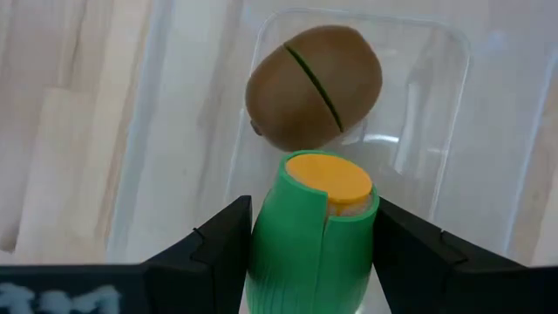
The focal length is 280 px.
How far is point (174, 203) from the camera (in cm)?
18.7
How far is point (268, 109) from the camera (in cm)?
12.4
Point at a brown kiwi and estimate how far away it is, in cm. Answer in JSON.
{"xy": [314, 87], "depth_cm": 12.0}
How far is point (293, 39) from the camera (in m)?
0.13
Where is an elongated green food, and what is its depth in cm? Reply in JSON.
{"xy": [314, 235], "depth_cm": 7.5}
